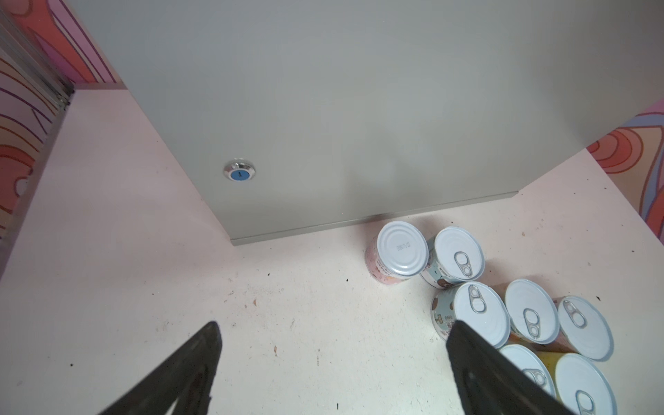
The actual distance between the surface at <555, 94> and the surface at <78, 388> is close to fifty-seven centimetres.
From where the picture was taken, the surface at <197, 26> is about eleven centimetres away.
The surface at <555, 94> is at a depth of twenty-two centimetres.
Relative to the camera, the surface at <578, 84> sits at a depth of twenty-one centimetres.
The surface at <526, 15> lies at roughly fourteen centimetres from the camera.
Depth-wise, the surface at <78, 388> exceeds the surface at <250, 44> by fourteen centimetres.
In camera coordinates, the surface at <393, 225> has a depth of thirty-four centimetres.
